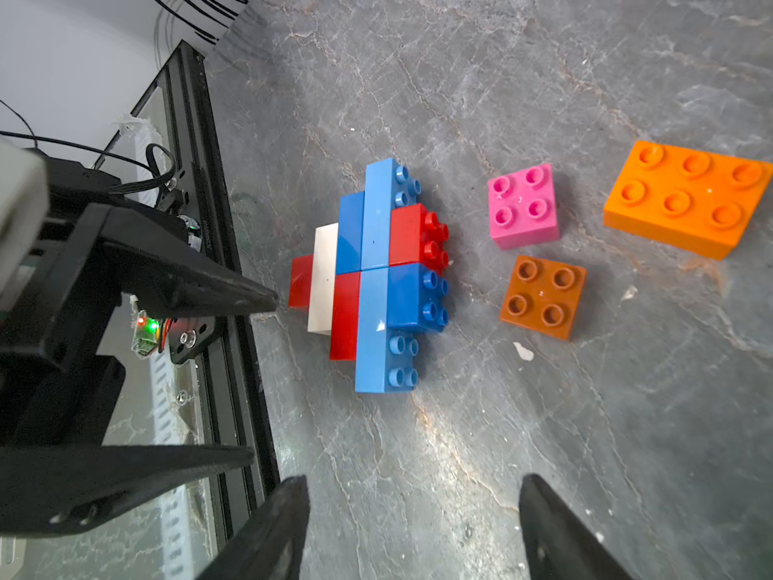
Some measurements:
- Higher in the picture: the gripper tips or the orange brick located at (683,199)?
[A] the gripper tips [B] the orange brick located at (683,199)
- [B]
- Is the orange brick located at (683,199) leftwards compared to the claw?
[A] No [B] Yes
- [A]
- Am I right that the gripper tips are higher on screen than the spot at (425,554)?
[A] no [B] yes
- [B]
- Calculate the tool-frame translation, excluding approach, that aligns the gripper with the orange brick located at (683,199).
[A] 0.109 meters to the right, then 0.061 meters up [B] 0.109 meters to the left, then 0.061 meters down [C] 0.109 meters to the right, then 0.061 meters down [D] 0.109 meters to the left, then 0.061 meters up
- [A]
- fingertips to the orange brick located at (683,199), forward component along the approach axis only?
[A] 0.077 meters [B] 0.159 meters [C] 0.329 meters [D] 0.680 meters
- [A]
